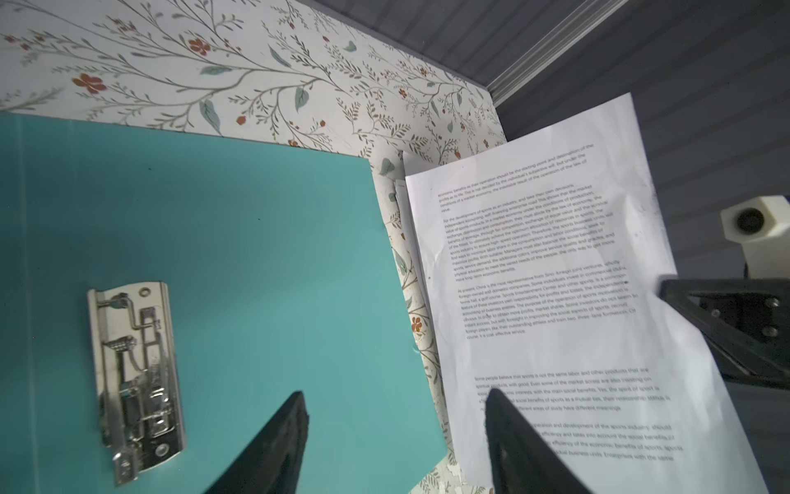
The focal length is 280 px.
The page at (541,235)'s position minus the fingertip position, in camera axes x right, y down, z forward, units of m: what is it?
0.139, -0.061, 0.168
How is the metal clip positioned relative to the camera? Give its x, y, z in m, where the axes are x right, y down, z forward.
-0.144, 0.092, 0.157
